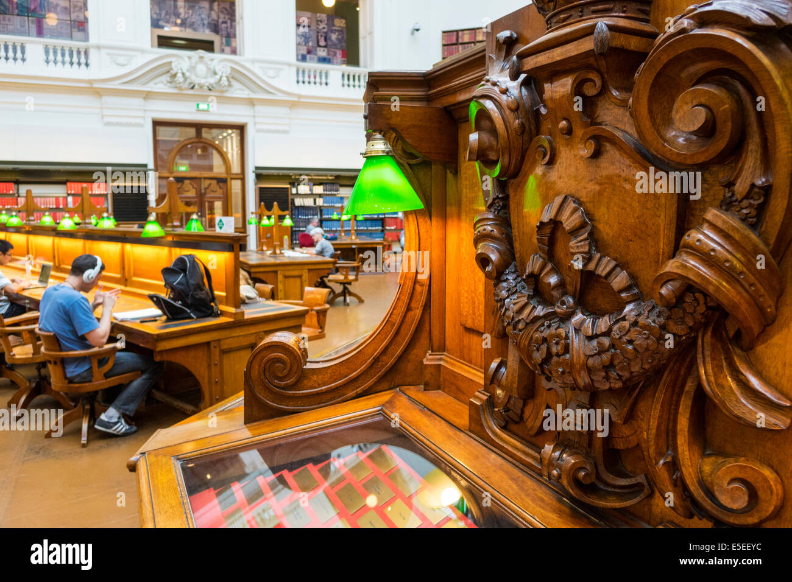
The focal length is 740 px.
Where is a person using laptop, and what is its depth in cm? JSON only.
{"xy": [94, 334], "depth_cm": 452.2}
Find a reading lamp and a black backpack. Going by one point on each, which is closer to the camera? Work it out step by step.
Reading lamp: pixel (381, 183), depth ≈ 218.3 cm
Black backpack: pixel (187, 291), depth ≈ 487.5 cm
Comparison: 218.3 < 487.5
Closer: reading lamp
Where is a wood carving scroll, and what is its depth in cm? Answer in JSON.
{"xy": [366, 356], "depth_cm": 230.1}
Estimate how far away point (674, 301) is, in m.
1.347
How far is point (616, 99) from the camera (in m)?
1.443
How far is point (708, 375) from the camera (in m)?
1.345
